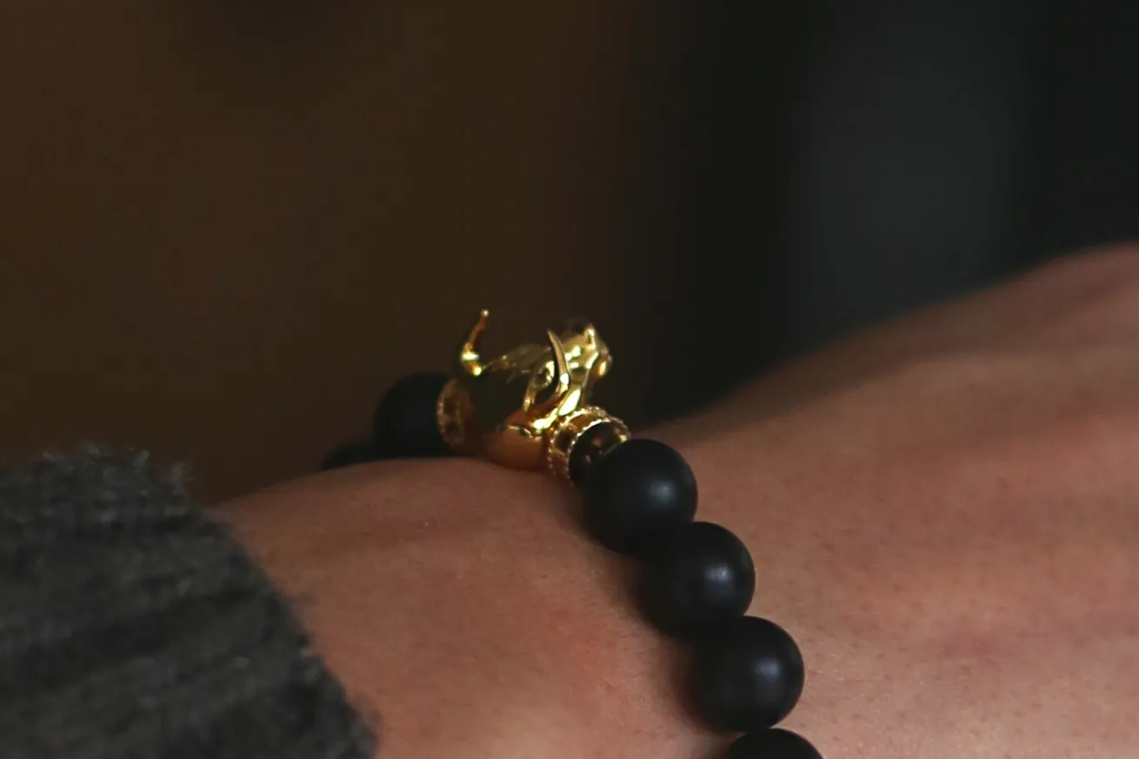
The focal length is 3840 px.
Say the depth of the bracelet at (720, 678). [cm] 33.8 centimetres
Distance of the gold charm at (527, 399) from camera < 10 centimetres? No
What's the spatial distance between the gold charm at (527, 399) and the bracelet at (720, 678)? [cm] 3.9 centimetres
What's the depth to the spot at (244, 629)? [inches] 12.7 inches
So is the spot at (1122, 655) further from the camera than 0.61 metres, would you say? No
